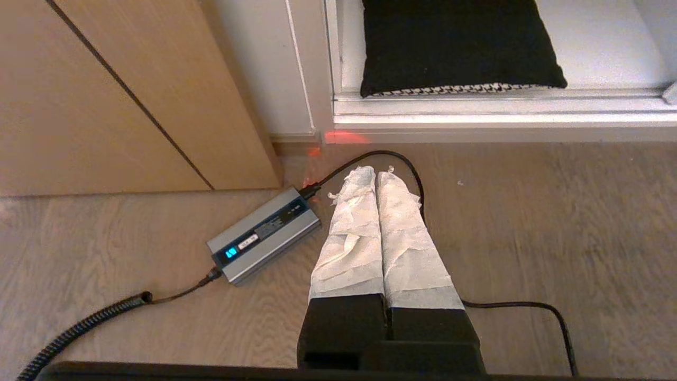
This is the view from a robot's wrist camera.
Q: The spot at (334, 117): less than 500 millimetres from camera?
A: no
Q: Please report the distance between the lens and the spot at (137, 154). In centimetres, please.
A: I'd say 65.1 centimetres.
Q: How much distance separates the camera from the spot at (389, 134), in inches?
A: I'd say 32.2 inches.
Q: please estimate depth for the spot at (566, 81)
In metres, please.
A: About 0.724 metres.
